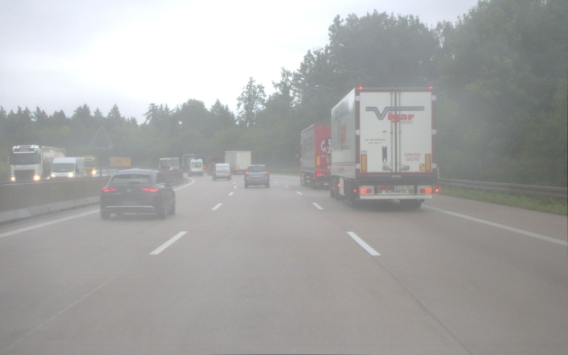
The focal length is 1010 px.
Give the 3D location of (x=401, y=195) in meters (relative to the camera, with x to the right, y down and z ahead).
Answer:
(3.71, 0.67, 31.59)

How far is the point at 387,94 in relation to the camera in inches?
1239

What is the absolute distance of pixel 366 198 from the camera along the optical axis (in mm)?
31617

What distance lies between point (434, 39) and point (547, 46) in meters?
28.0

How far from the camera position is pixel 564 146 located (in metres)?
45.1

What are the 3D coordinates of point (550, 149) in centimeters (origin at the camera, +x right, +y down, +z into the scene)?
(1237, -110, 4663)

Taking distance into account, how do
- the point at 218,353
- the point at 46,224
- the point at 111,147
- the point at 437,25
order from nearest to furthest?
the point at 218,353 < the point at 46,224 < the point at 437,25 < the point at 111,147

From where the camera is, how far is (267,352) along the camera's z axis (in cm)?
838

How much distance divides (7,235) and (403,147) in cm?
1401

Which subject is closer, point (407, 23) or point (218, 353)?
point (218, 353)

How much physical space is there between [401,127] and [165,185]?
866cm

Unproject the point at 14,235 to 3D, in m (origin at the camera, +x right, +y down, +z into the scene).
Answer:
(-5.75, 1.32, 21.83)

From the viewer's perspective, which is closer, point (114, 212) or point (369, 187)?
point (114, 212)

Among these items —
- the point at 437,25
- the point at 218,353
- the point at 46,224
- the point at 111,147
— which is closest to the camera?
the point at 218,353

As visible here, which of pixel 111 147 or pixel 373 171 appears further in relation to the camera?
pixel 111 147

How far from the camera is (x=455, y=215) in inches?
1239

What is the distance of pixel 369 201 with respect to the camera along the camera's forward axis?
104 feet

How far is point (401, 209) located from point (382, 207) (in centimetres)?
60

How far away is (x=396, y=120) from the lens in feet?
103

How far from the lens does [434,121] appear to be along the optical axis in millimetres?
31513

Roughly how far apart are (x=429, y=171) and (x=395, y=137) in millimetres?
1507

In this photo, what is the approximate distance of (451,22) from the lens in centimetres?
3114

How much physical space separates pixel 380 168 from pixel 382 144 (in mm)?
777
